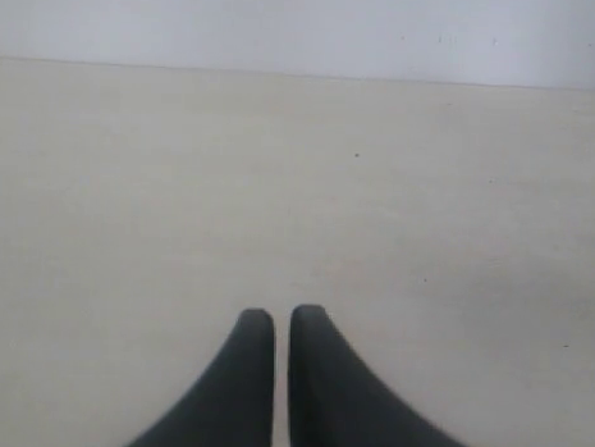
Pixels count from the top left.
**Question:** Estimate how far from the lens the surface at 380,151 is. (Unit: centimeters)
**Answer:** 53.5 centimeters

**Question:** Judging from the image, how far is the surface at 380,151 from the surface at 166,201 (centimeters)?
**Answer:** 18.9 centimeters

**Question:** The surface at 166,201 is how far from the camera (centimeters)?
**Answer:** 45.6 centimeters

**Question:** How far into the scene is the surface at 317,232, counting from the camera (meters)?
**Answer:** 0.436 meters

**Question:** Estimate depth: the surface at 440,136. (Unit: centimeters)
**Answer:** 56.2 centimeters

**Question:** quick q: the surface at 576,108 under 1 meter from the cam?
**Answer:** Yes

